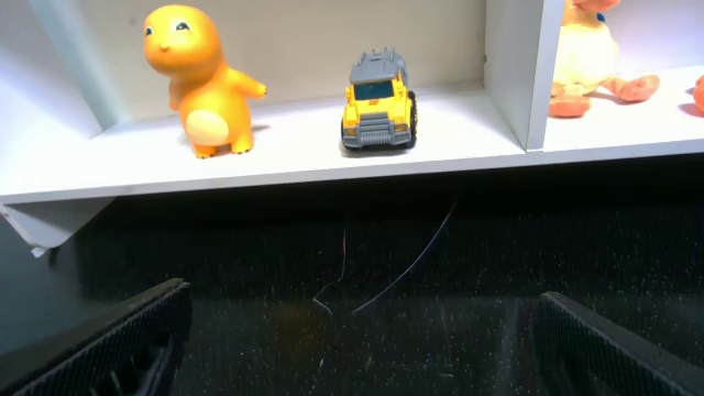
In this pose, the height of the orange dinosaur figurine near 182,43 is 5.1 in.
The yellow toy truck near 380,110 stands 2.7 in high.
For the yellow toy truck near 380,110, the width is 2.3 in.
